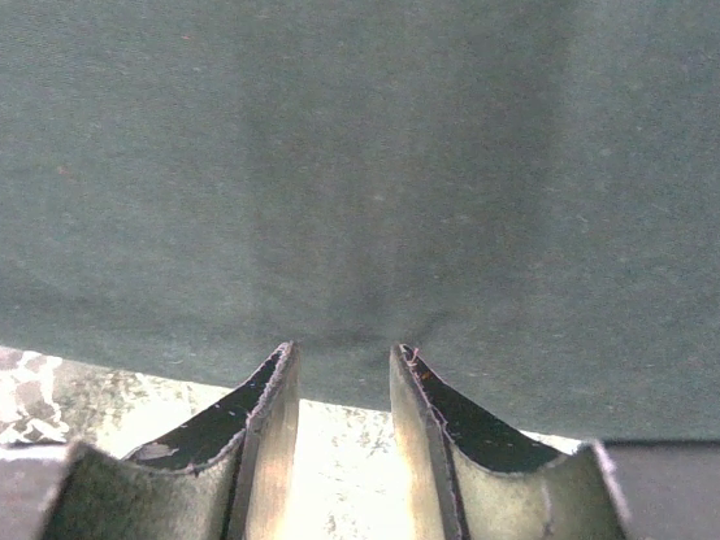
(1) What depth does the camera see the spot at [124, 98] at? (Unit: centimetres) A rough figure will do.
Solution: Somewhere near 16 centimetres.
(2) Quick one: depth of the spot at [265, 69]? (Unit: centimetres) A rough figure will do.
Solution: About 15 centimetres.
(3) What's the distance from my viewpoint to the spot at [102, 197]? (Unit: centimetres) A rough figure will do.
Solution: Close to 17 centimetres.
(4) Camera distance of the spot at [183, 295]? (Unit: centimetres) A rough figure will do.
Solution: Looks like 18 centimetres.
